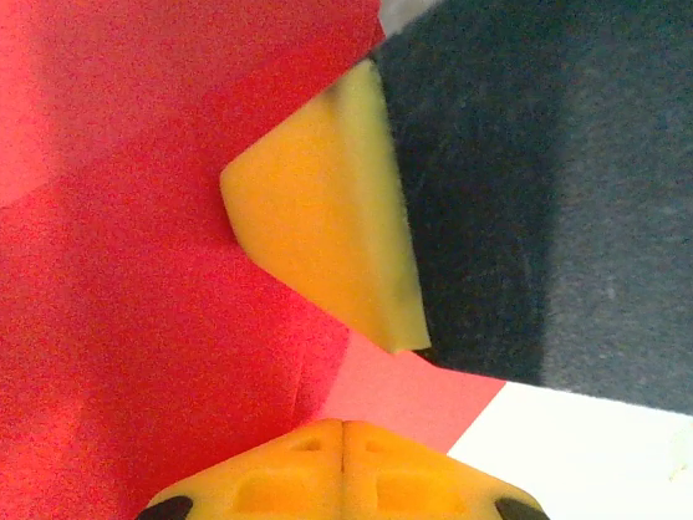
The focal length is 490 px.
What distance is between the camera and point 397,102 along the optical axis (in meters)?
0.048

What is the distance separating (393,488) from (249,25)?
78mm

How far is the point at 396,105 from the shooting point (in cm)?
4.8

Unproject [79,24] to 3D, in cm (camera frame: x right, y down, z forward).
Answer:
(-3.7, -3.3, 6.7)

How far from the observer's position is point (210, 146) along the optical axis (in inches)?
3.13

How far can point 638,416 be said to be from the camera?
18.9cm

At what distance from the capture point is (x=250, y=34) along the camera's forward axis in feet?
0.270

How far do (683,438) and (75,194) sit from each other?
259mm

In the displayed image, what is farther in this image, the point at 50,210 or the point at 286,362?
the point at 286,362

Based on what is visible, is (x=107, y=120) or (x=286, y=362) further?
(x=286, y=362)

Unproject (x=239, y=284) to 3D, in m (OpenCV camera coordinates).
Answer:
(-0.018, 0.004, 0.084)

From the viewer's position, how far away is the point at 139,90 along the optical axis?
0.238 feet

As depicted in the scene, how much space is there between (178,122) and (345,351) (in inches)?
2.10

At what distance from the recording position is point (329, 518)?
60 mm

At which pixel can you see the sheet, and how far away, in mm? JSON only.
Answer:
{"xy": [112, 340], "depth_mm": 73}

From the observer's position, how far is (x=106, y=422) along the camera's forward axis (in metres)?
0.073

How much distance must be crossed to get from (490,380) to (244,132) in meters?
0.091
